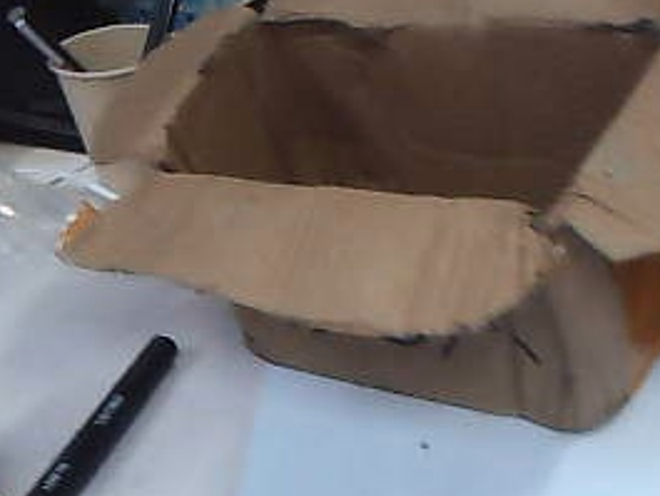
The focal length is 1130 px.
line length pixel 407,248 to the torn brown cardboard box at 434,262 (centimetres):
1.4
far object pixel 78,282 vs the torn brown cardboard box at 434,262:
pixel 78,282
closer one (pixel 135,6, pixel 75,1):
pixel 75,1
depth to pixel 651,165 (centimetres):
39.9
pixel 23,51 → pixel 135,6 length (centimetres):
13.5
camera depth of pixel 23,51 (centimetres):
72.9
